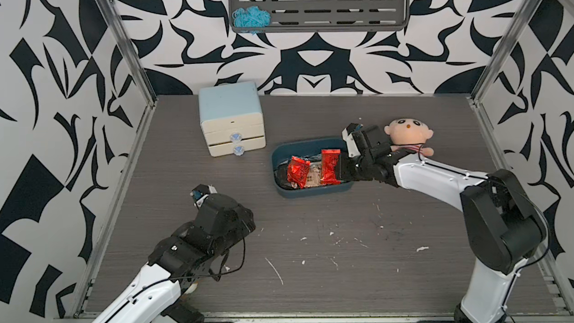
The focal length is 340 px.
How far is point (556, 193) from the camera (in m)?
0.905
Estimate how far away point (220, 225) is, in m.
0.619
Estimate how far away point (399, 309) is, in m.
0.798
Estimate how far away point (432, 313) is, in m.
0.795
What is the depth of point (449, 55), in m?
1.138
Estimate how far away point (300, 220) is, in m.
0.937
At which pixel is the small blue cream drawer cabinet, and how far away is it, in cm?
(231, 117), 96.7 cm
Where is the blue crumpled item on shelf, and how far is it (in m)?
(253, 17), 0.920 m
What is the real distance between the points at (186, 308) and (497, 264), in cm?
56.2
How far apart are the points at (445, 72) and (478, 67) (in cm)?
10.7
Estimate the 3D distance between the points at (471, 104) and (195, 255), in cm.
108.0
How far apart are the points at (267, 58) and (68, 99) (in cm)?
57.2
